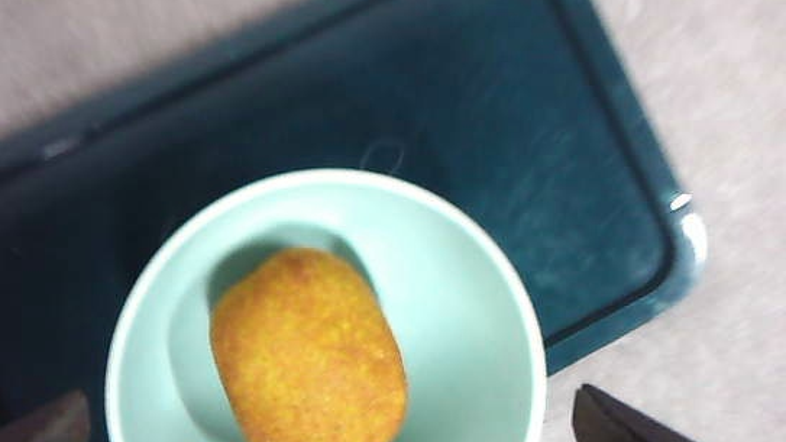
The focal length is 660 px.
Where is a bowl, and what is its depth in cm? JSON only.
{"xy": [474, 435], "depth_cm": 20.9}
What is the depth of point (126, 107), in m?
0.231
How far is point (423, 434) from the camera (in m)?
0.225
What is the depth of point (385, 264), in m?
0.228
